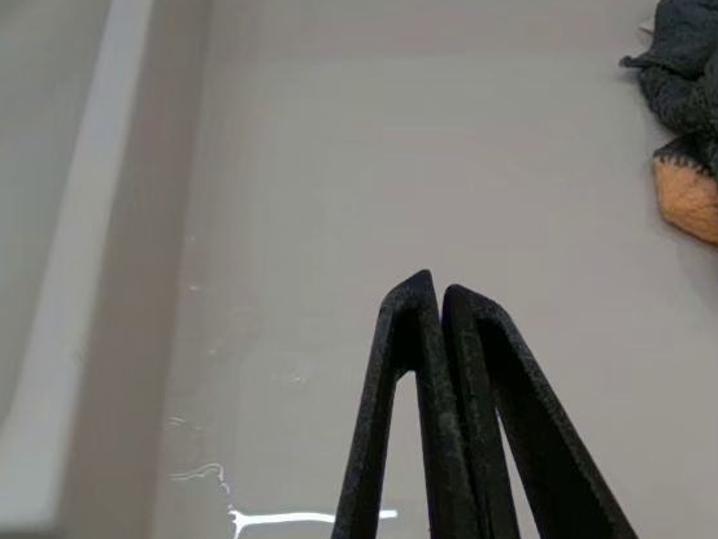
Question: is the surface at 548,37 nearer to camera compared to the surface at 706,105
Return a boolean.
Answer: False

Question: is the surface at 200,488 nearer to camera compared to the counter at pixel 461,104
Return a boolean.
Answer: True

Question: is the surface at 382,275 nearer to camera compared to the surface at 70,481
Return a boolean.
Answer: False

